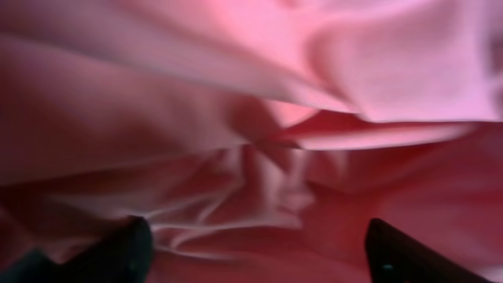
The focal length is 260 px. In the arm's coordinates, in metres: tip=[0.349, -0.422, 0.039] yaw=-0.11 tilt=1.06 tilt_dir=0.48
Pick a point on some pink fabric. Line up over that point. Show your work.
Pink fabric: pixel (259, 122)
Where the gripper would land: (210, 223)
Error right in the picture ≈ 0.001 m
Error up in the picture ≈ 0.040 m
Picture right, in the arm's axes = (cos(yaw), sin(yaw)) = (cos(-0.11), sin(-0.11)) = (0.994, -0.110)
Picture up, in the arm's axes = (-sin(yaw), cos(yaw)) = (0.110, 0.994)
Move = error right × picture right + error up × picture up = 0.001 × (0.994, -0.110) + 0.040 × (0.110, 0.994) = (0.005, 0.040) m
Target = tip + move = (0.349, -0.422) + (0.005, 0.040) = (0.354, -0.382) m
Distance to move = √(0.005² + 0.040²) = 0.040 m
Already lined up (within 0.02 m)? 0.040 ≥ 0.02, so no
